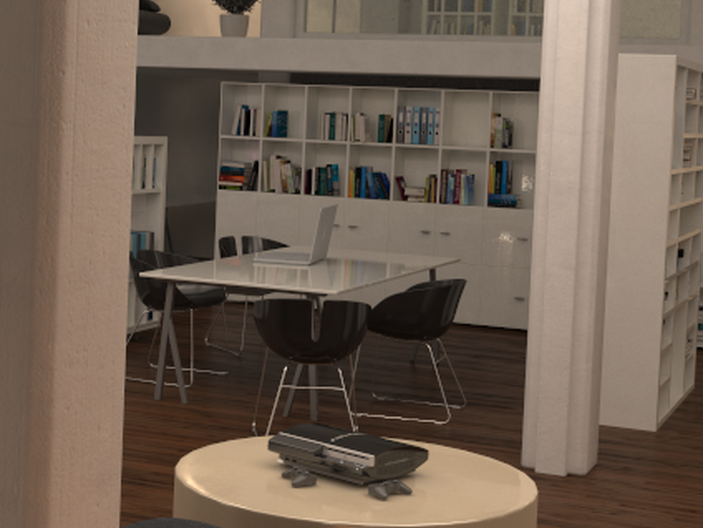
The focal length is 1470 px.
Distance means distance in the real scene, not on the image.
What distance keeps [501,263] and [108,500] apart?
1212 centimetres

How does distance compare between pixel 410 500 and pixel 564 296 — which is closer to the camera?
pixel 410 500

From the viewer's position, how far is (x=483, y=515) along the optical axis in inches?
242

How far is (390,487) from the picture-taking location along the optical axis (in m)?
6.33

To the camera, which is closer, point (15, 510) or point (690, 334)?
point (15, 510)

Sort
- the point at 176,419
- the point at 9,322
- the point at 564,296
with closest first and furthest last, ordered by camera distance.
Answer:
1. the point at 9,322
2. the point at 564,296
3. the point at 176,419

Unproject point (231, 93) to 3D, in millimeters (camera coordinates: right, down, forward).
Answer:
(-1374, -1944, 16690)

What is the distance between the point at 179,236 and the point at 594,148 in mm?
13197

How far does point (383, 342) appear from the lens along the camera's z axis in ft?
47.1

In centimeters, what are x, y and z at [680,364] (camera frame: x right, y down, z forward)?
(264, 80, 1214)

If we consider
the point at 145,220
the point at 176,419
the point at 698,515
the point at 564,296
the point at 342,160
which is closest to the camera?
the point at 698,515

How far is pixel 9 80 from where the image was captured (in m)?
3.24

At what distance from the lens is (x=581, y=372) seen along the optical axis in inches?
367

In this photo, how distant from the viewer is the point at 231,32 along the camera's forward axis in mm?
17519

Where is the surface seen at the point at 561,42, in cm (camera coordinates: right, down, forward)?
(129, -137, 913)

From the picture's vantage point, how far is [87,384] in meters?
3.45

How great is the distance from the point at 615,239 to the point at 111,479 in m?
7.69

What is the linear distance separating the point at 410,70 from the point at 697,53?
2866mm

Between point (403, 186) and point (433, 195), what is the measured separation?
392mm

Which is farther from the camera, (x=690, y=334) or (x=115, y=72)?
(x=690, y=334)

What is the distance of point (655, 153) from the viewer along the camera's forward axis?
1069 cm

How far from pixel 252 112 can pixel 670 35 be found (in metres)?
4.57

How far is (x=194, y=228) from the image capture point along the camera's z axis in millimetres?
21636
